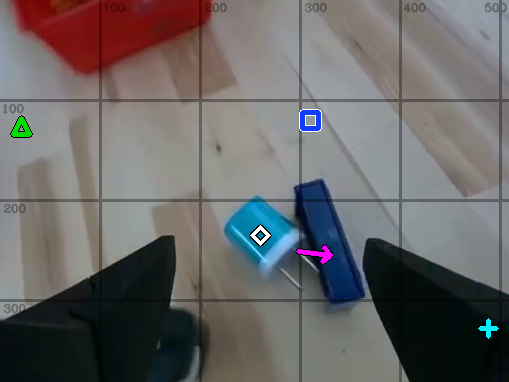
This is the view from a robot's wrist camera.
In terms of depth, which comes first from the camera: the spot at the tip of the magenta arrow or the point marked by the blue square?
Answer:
spot at the tip of the magenta arrow
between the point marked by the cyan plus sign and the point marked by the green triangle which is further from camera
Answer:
point marked by the green triangle
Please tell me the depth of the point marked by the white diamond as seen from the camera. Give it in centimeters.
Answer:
17.4
